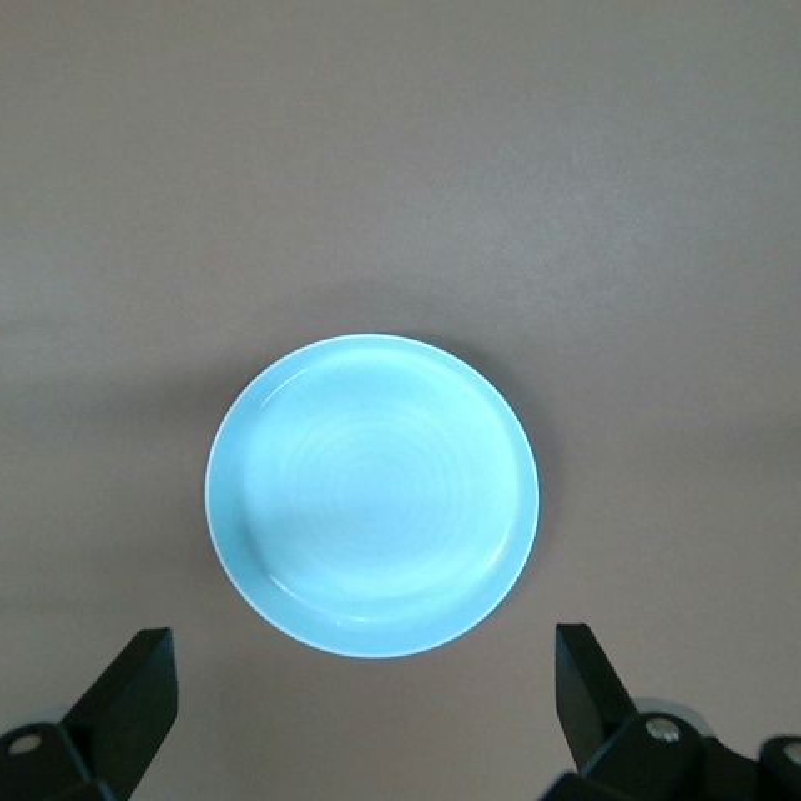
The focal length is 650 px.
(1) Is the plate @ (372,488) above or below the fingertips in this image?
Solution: above
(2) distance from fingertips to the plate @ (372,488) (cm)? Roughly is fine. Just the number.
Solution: 22
